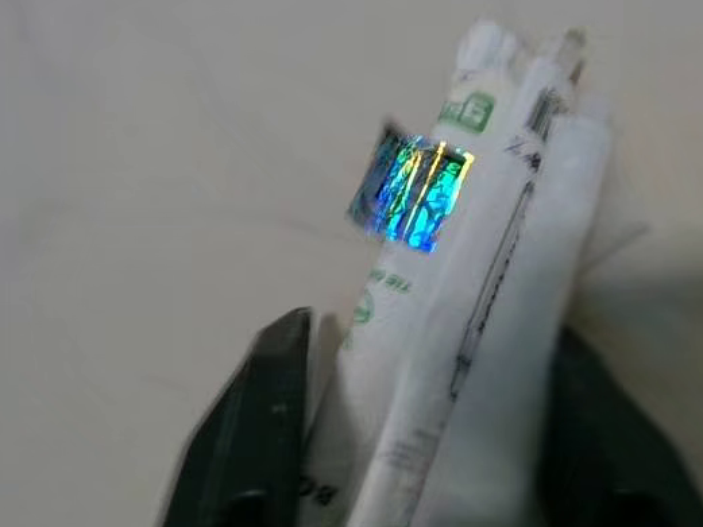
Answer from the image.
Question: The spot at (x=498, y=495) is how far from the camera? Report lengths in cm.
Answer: Maybe 7.6 cm.

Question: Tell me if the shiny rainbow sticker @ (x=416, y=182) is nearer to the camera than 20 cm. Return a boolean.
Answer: true

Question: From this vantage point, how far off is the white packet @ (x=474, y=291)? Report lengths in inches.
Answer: Roughly 3.4 in.

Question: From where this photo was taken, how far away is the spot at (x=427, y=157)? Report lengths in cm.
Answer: It's 9.6 cm away.

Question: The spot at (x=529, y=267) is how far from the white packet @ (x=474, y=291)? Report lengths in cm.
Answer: About 1.0 cm.

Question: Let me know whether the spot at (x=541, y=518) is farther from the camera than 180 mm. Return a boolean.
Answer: false

